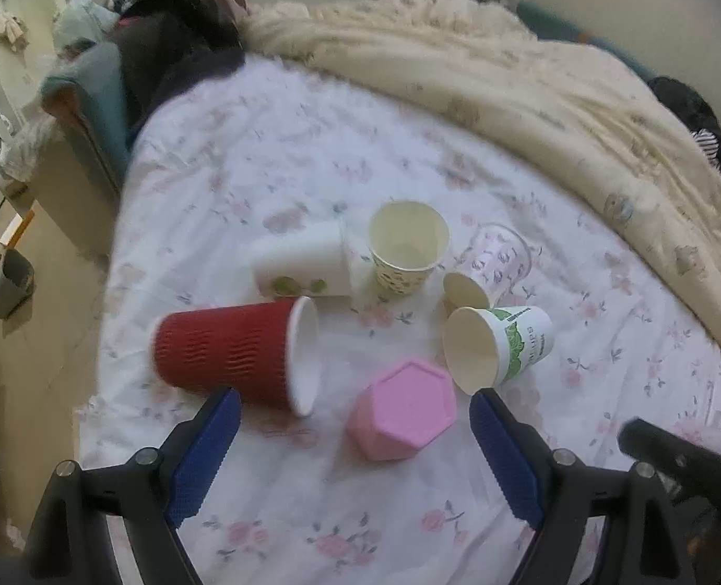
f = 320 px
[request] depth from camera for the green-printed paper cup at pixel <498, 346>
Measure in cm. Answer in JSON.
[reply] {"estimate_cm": 20.9}
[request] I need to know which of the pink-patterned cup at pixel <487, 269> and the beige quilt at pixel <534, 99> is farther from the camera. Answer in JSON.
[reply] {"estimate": "beige quilt"}
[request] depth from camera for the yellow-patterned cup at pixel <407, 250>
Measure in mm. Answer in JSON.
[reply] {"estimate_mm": 257}
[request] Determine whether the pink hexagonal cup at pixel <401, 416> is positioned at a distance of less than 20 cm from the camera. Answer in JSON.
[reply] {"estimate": true}
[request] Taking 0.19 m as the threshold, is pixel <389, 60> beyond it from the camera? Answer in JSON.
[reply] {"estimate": true}
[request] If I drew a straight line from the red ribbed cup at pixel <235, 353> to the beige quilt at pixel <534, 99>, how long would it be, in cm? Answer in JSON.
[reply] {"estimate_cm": 59.1}
